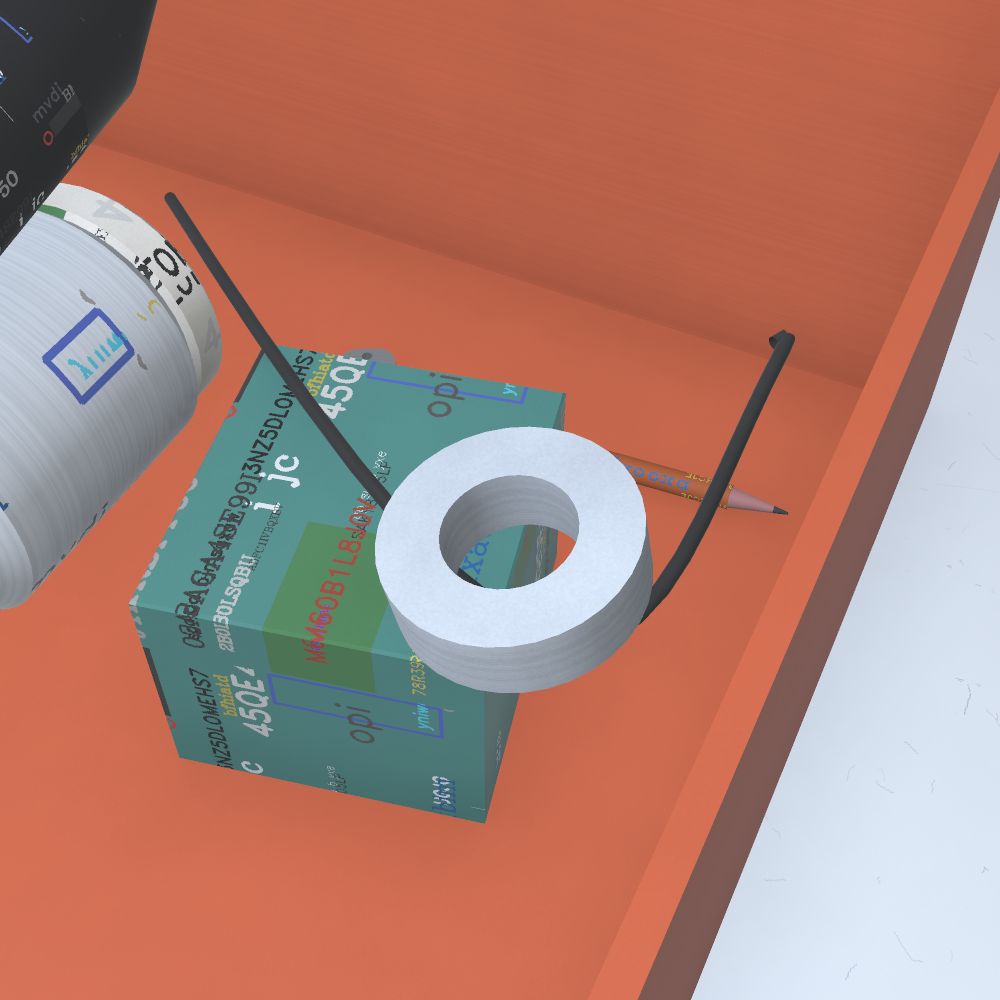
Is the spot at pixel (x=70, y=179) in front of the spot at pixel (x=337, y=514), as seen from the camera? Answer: No
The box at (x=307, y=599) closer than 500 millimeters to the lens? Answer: Yes
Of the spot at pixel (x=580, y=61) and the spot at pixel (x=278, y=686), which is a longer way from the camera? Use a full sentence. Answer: Comparing the spot at pixel (x=580, y=61) with the spot at pixel (x=278, y=686), the object at greater depth is the spot at pixel (x=580, y=61).
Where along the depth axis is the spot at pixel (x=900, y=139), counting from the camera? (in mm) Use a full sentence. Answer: The camera sees the spot at pixel (x=900, y=139) at a depth of 431 millimeters.
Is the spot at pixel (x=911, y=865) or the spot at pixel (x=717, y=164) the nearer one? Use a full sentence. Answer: Of the spot at pixel (x=911, y=865) and the spot at pixel (x=717, y=164), nearest the camera position is the spot at pixel (x=911, y=865).
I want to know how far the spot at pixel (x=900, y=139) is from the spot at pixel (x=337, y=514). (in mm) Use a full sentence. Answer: The 3D distance between the spot at pixel (x=900, y=139) and the spot at pixel (x=337, y=514) comes to 219 millimeters.
